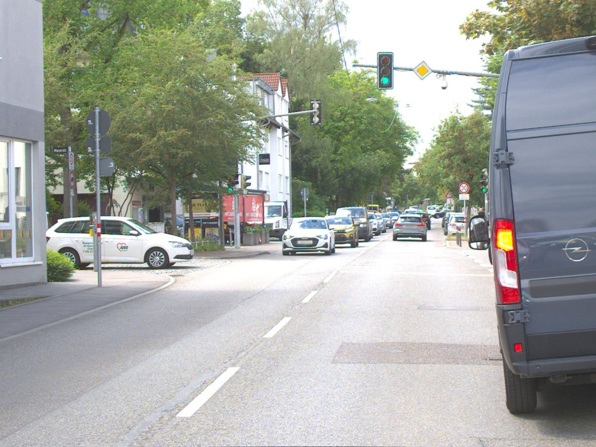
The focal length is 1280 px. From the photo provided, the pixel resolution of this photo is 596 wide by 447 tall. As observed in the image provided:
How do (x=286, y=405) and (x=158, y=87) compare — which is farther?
(x=158, y=87)

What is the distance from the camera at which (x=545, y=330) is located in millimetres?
8826

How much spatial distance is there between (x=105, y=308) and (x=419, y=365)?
9555 millimetres

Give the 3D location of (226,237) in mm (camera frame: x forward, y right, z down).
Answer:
(51252, -2876, 537)

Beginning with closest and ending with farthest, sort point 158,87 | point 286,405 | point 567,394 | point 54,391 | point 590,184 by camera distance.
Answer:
point 590,184, point 567,394, point 286,405, point 54,391, point 158,87

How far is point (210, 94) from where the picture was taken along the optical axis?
144 ft

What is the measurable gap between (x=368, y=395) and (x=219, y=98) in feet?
112

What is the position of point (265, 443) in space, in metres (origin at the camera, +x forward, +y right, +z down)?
(8.73, -0.23, 1.49)

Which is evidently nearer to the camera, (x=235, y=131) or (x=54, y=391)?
(x=54, y=391)

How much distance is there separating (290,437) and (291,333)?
25.0 feet

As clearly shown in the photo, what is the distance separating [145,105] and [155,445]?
34.9m

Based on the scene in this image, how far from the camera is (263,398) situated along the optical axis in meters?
11.0

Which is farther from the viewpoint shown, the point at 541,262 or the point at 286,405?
the point at 286,405

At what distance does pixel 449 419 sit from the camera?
31.9 ft

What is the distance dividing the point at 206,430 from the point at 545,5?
11.7 m

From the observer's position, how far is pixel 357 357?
1409cm

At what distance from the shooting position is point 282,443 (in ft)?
28.7

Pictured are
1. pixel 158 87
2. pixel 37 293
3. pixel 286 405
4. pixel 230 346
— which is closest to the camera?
pixel 286 405

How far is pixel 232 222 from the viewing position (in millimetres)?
59155

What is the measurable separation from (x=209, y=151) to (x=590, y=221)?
1416 inches

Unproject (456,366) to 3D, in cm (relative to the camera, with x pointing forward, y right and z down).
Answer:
(1323, 165, 147)

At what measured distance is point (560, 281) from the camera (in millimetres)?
8842

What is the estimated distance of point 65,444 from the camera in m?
8.78
